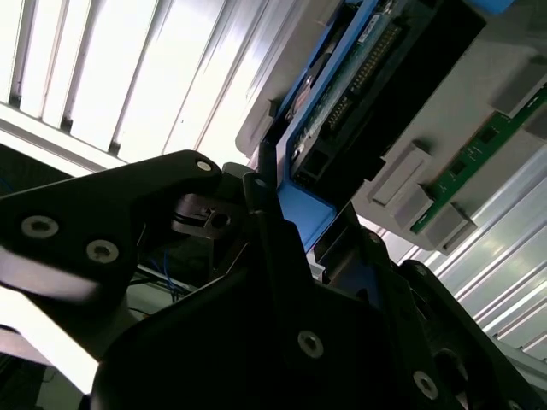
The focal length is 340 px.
How far from the camera would you say point column 471, row 154 is (centimetres)? Answer: 24.8 centimetres
Figure out whether point column 29, row 111 or the disk at column 359, row 69 is nearer the camera. Answer: the disk at column 359, row 69
What is the Euclidean distance between point column 471, row 154 and the disk at column 359, row 69 (centimetres)? Answer: 18.9 centimetres
Find how much deeper point column 482, row 301 is than point column 247, row 136 in this image. Give it in centimetres. Answer: 9.6 centimetres
So how far away from us is point column 91, row 268 in this picture (centimetres)? Answer: 6.3 centimetres
what is distance of point column 101, row 236 to the camera
Give it in centimetres. Answer: 7.0 centimetres
